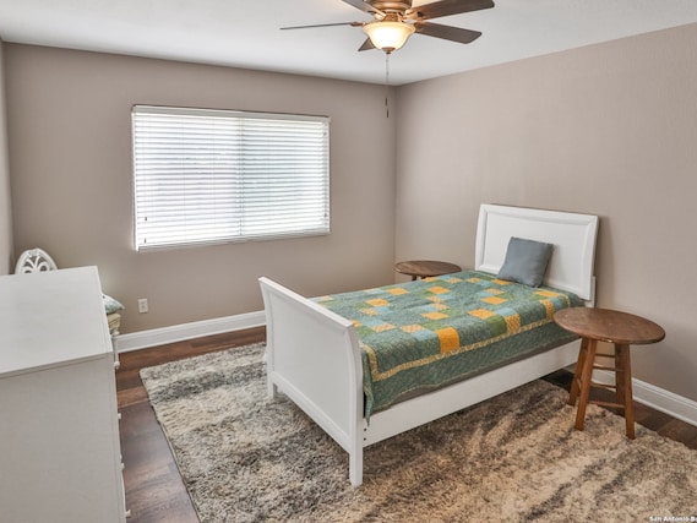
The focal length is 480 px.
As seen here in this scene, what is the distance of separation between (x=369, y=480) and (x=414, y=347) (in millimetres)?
692

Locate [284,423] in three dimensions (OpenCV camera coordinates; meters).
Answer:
(-0.38, 0.98, 2.92)

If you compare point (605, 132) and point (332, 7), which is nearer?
point (332, 7)

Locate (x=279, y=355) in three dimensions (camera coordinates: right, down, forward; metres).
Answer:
(-0.44, 0.60, 3.08)

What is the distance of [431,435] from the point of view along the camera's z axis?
2.77 meters

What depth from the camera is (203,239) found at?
4305 millimetres

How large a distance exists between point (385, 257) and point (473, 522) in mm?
3563

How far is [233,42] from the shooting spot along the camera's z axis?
3.36 m

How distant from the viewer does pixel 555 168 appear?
144 inches

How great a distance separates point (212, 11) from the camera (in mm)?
2705

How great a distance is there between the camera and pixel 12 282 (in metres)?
2.62

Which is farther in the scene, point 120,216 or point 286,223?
point 286,223

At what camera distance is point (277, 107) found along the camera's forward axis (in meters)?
4.50

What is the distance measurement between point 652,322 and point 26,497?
3.16 metres

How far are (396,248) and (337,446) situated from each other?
310cm

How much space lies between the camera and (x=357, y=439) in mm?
2328

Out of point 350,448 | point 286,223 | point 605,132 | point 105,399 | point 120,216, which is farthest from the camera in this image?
point 286,223

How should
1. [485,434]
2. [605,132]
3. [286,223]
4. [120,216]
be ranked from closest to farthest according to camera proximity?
[485,434]
[605,132]
[120,216]
[286,223]

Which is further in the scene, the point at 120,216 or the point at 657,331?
the point at 120,216

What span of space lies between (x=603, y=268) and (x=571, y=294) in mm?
291

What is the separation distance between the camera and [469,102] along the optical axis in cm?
432

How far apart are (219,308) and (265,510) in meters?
2.53

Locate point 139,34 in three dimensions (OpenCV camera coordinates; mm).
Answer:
(-1372, -1486, 3202)
